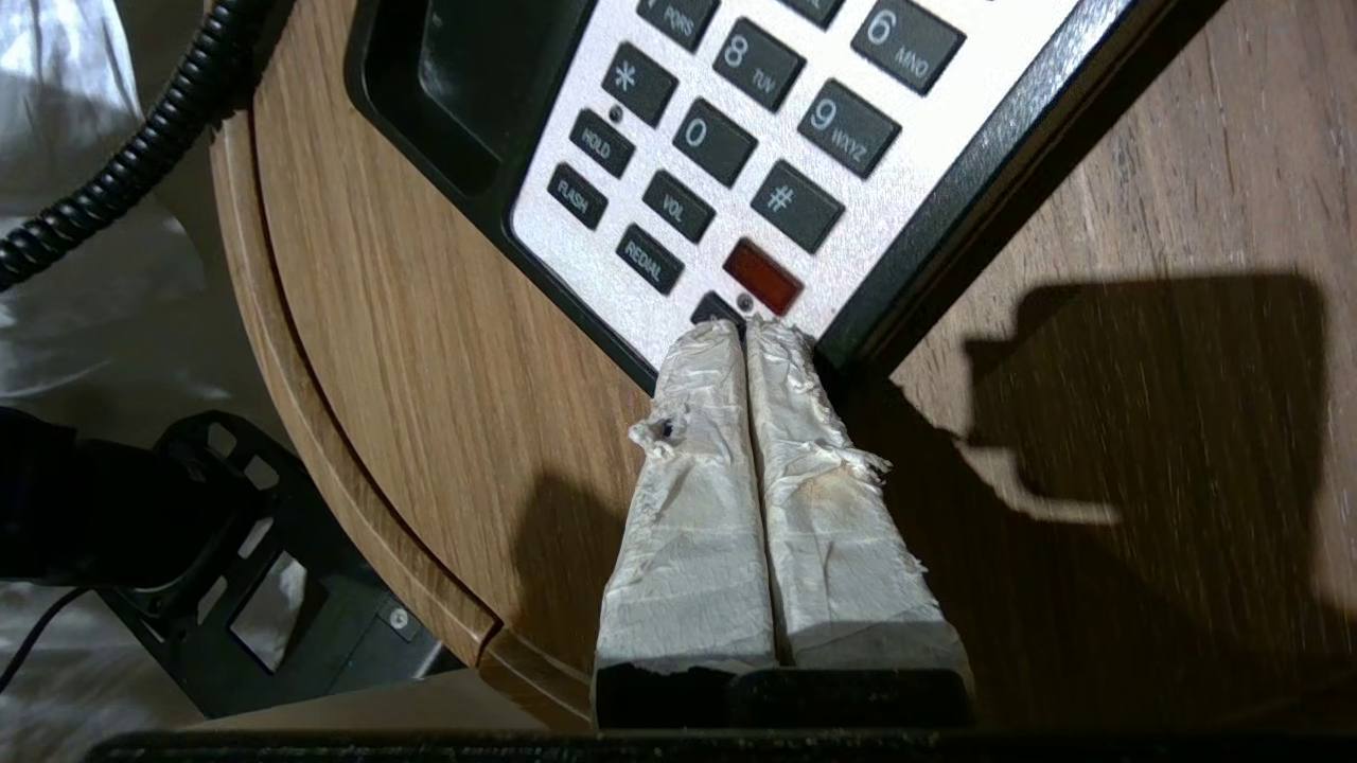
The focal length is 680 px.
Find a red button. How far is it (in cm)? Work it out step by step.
Position in the image: (756, 271)
Opposite edges: (731, 252), (791, 301)
Apparent size = √((791 − 731)² + (301 − 252)²) = 77 px
Real size ≈ 1.5 cm
Distance from the camera = focal length × real size / apparent size = 680 × 1.5 / 77 = 13.2 cm
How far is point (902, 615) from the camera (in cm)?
6.6
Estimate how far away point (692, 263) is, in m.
0.136
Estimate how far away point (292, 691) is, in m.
0.419
